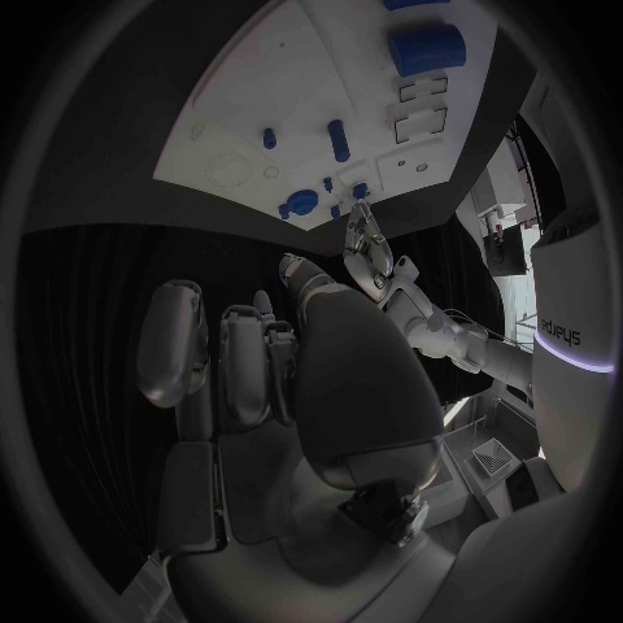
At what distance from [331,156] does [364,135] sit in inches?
2.13

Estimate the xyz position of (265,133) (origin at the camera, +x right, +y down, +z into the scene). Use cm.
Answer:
(-4.3, -14.8, 14.2)

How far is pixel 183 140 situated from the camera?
0.410 feet

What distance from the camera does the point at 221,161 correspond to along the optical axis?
6.95 inches

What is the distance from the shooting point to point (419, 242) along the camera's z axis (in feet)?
3.486

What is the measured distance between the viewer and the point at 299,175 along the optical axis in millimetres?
248

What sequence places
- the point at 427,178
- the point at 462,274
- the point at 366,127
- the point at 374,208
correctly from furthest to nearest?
the point at 462,274 > the point at 374,208 > the point at 427,178 > the point at 366,127

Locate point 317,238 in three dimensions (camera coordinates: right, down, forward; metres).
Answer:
(0.036, -0.205, 0.591)

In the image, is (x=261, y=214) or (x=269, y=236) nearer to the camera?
(x=261, y=214)

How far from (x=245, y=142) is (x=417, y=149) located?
24.8 cm

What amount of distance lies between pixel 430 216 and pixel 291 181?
0.537 meters

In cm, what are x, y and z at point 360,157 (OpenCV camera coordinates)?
(8.3, -19.1, 22.4)

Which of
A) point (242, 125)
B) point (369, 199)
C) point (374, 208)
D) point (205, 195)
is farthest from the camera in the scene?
point (374, 208)

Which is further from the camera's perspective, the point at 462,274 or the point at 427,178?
the point at 462,274

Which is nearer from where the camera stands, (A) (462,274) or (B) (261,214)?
(B) (261,214)

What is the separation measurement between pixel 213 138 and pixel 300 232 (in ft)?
1.249

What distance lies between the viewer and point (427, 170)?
24.0 centimetres

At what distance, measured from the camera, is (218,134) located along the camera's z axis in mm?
138

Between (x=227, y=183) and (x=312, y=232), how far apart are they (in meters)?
0.341

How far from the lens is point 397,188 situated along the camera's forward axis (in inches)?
12.37

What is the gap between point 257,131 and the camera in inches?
5.50

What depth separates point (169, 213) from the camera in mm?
230

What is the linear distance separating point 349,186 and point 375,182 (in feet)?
0.178
